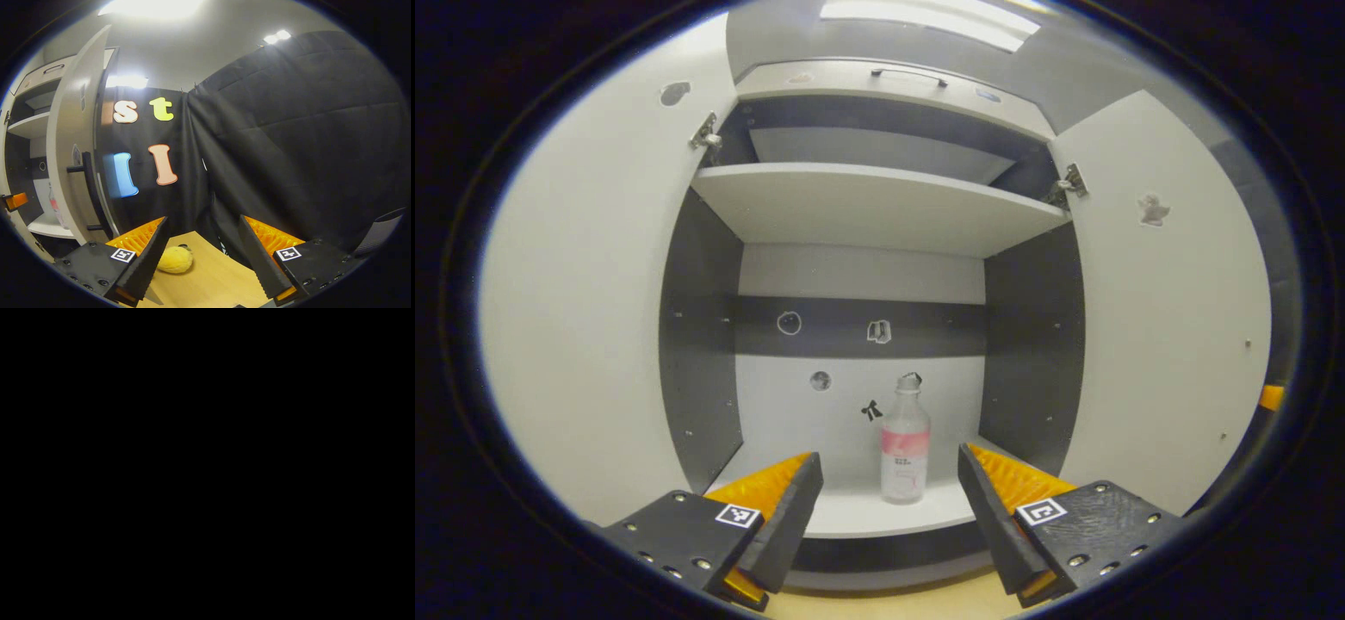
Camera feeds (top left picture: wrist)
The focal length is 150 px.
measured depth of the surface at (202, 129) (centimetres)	107.3
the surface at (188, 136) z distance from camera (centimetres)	113.1
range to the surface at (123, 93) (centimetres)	86.0
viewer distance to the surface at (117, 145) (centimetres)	74.3
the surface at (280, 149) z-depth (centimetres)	57.5
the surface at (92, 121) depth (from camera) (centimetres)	27.6
